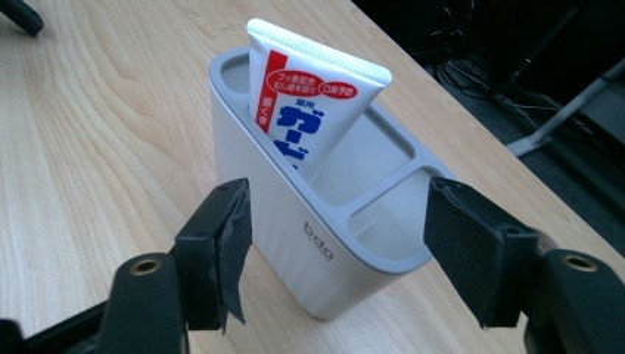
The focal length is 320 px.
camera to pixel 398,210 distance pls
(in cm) 18.8
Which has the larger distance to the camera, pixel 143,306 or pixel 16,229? pixel 16,229
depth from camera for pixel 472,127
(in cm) 39.0
